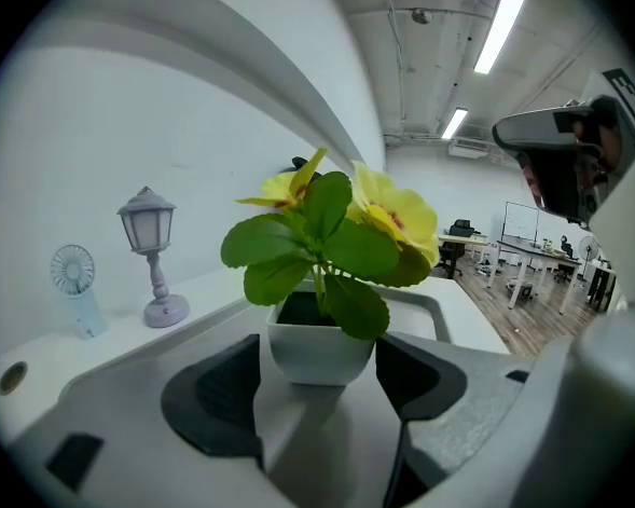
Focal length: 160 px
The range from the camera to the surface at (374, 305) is 6.8 cm.
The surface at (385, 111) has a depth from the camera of 254.2 cm.
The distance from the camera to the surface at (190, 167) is 35.1 cm.
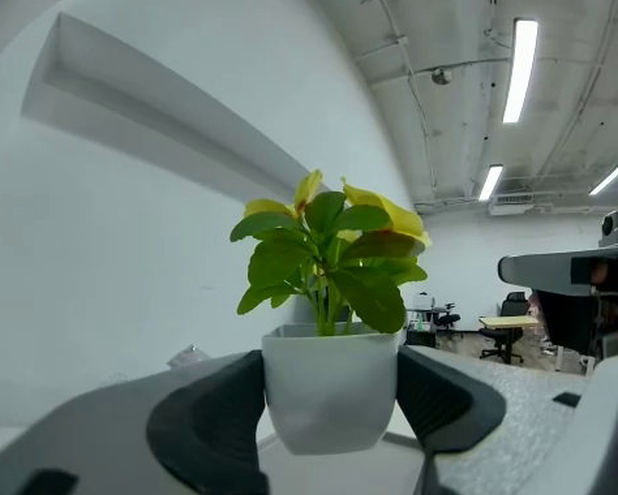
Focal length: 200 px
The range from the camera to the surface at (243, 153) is 61.3 cm.
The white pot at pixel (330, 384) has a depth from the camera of 7.3 cm.
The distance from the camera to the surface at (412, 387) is 6.3 cm.
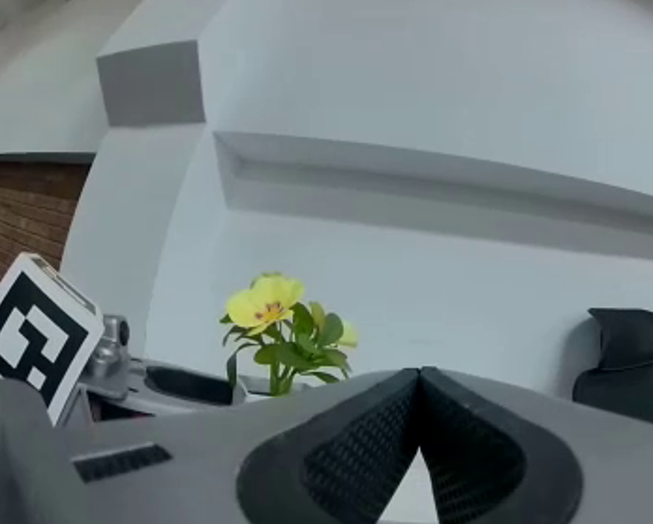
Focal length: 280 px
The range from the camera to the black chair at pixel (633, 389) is 41.6 cm.
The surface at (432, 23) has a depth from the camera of 65.6 cm.
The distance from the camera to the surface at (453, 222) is 69.6 cm.
